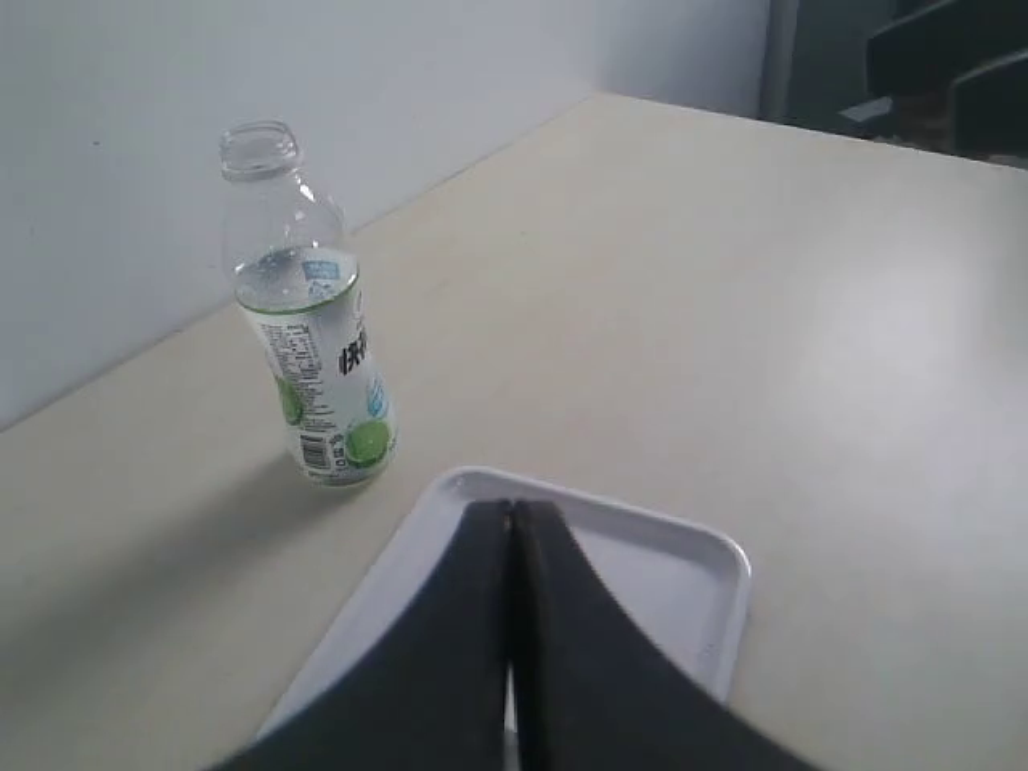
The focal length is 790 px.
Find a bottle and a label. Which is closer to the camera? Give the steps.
Bottle: pixel (291, 265), depth ≈ 40.6 cm
Label: pixel (338, 408), depth ≈ 46.9 cm
Comparison: 40.6 < 46.9
Closer: bottle
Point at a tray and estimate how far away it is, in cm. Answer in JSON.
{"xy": [677, 574], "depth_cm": 43.5}
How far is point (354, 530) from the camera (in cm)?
47.8
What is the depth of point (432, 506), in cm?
48.3
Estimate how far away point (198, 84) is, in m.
0.608
